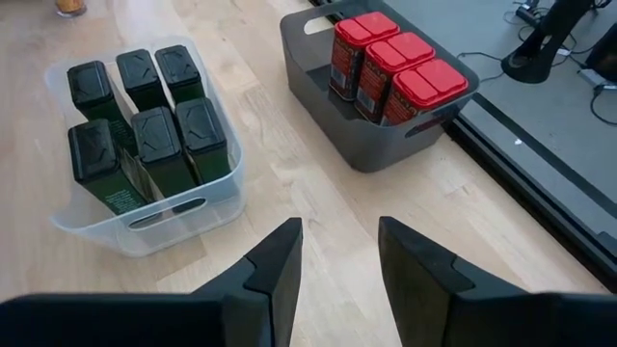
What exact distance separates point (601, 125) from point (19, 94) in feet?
7.489

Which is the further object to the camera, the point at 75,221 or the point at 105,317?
the point at 75,221

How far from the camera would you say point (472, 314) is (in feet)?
0.177

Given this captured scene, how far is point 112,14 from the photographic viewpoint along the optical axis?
48.7 centimetres

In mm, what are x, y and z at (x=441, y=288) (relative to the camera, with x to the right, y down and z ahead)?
(27, 23, 63)

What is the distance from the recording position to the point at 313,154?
13.77 inches

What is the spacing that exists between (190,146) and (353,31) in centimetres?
21.6

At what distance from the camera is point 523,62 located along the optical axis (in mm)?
1794

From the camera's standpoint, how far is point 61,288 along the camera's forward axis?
26.0 cm

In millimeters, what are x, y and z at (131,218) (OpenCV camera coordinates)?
(-126, 31, 219)

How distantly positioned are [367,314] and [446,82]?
0.736 feet

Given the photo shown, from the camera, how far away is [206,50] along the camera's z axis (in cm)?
44.6

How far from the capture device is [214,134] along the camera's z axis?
250mm

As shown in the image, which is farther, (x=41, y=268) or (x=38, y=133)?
(x=38, y=133)

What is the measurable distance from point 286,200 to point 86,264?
0.187 metres

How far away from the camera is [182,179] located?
26.0 centimetres

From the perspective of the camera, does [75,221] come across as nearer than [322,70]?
Yes

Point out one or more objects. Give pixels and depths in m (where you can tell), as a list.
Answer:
- dark grey tray [376,145]: 0.290 m
- clear tray [207,206]
